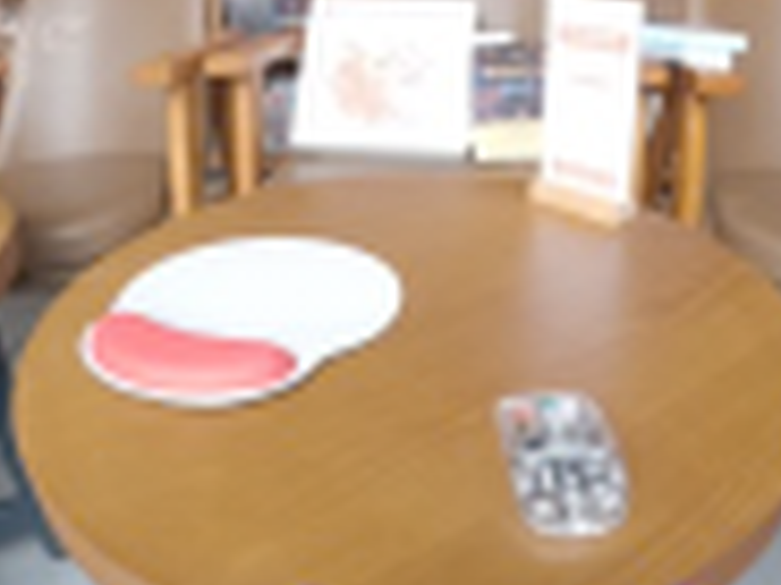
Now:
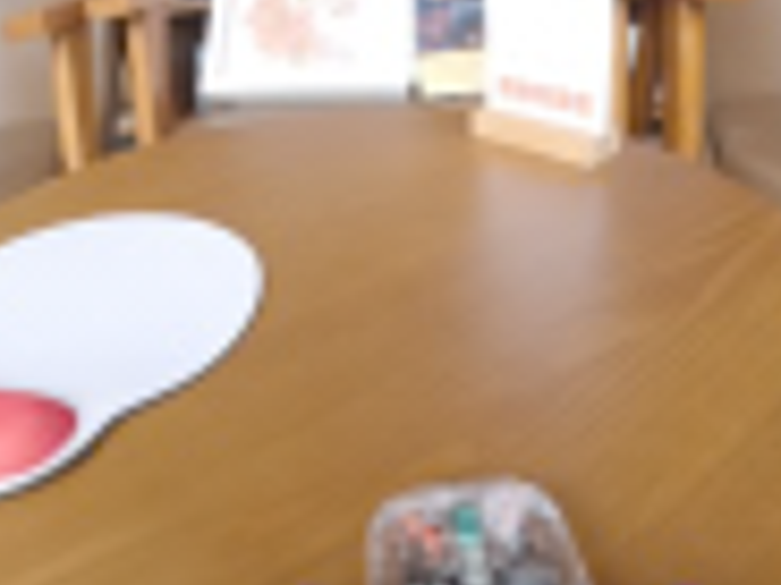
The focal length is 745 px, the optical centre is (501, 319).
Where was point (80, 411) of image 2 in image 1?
[298, 353]
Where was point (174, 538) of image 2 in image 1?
[375, 419]
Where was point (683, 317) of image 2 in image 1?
[669, 322]
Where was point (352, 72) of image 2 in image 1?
[418, 134]
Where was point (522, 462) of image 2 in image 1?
[572, 389]
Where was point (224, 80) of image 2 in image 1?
[310, 133]
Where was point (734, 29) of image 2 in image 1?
[735, 113]
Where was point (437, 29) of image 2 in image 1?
[488, 103]
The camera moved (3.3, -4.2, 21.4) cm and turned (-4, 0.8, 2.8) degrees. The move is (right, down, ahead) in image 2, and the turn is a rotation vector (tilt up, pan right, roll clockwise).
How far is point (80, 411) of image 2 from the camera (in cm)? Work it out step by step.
Same point in image 1: (298, 353)
Lens distortion: too large to triangulate
Depth ≈ 27.7 cm
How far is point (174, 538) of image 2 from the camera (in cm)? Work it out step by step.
Same point in image 1: (375, 419)
Lens distortion: too large to triangulate
Depth ≈ 23.1 cm
